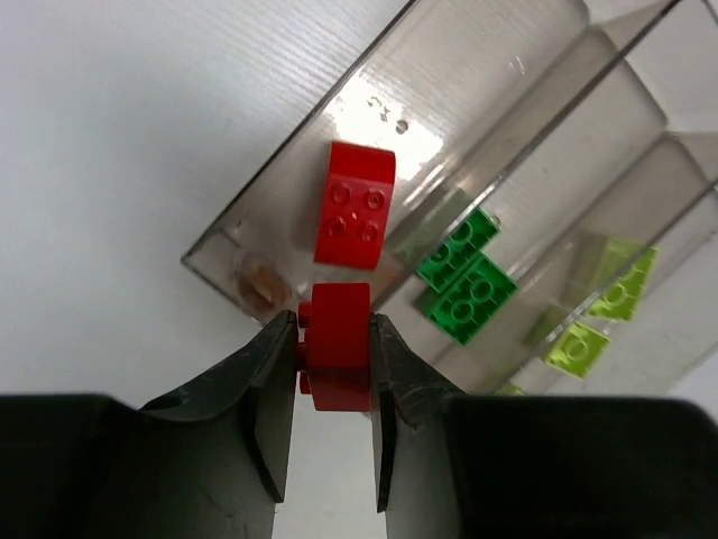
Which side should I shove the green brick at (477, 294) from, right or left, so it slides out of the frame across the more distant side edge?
Right.
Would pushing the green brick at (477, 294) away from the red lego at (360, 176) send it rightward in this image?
Yes.
